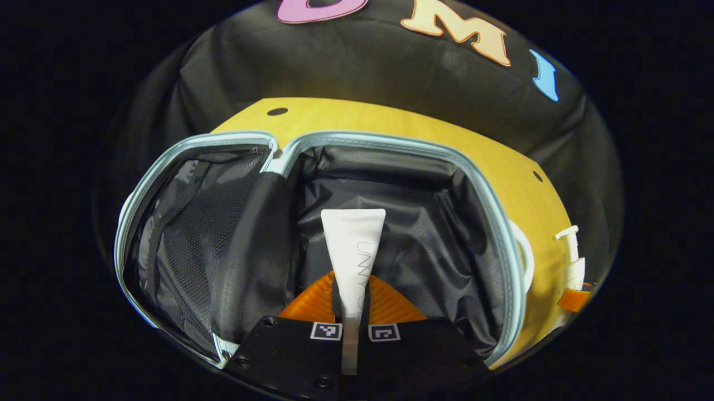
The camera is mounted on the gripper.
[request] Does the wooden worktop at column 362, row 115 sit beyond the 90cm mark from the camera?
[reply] no
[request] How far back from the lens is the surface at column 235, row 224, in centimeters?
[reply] approximately 10.9cm
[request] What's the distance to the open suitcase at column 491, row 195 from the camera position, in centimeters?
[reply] approximately 15.6cm
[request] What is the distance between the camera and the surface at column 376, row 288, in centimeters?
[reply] approximately 10.8cm
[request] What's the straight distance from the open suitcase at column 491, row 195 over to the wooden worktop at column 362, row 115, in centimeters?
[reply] approximately 36.5cm
